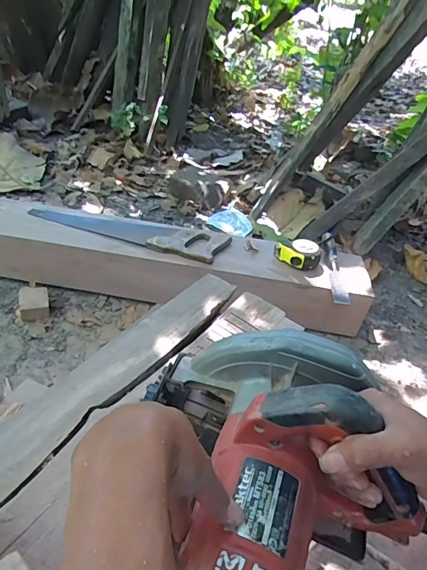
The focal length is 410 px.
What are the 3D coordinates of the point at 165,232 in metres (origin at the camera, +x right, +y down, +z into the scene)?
(-0.123, -0.134, 1.054)

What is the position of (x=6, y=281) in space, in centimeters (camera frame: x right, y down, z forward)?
(-54.5, -1.0, 108.4)

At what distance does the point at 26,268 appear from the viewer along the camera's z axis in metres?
1.04

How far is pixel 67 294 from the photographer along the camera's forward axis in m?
1.07

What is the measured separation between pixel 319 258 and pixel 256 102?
6.087 feet

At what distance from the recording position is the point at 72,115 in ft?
6.64

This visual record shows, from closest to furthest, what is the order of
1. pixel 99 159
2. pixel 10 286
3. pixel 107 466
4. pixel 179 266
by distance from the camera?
pixel 107 466, pixel 179 266, pixel 10 286, pixel 99 159

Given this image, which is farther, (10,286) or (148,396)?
(10,286)

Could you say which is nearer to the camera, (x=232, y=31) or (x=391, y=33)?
(x=391, y=33)

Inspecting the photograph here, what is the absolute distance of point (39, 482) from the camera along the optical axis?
14.86 inches

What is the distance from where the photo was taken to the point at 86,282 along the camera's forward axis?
3.435 feet

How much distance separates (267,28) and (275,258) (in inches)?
66.06

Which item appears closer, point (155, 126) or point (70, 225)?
point (70, 225)

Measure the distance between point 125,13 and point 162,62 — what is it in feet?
0.80

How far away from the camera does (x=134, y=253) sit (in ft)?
3.25

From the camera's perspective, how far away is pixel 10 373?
2.858 feet

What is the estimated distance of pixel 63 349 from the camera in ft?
3.07

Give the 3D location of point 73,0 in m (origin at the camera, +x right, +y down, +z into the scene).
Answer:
(-0.713, -1.446, 2.101)

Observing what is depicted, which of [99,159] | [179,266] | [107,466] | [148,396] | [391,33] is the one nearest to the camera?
[107,466]

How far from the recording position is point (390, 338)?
1053 mm

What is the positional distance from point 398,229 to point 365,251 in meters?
0.25

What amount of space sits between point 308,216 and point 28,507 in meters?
1.28

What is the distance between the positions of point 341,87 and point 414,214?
1.820 feet
